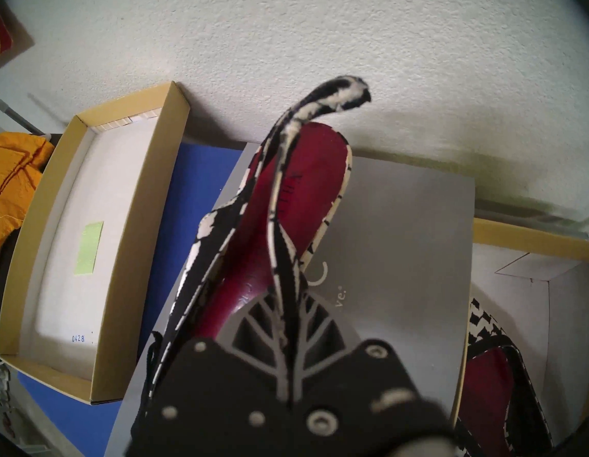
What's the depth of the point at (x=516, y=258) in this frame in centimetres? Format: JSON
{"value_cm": 22.6}

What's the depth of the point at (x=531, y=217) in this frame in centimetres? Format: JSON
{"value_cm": 27.7}

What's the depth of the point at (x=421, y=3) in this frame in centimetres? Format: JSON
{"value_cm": 12.2}

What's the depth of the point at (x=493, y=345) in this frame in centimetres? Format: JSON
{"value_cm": 17.8}

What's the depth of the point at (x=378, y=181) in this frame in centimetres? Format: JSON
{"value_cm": 15.2}

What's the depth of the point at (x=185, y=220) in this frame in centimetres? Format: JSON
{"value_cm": 20.4}

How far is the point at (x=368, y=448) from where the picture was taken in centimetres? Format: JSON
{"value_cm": 4.4}

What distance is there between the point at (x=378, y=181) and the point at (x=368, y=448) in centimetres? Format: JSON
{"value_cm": 13.5}

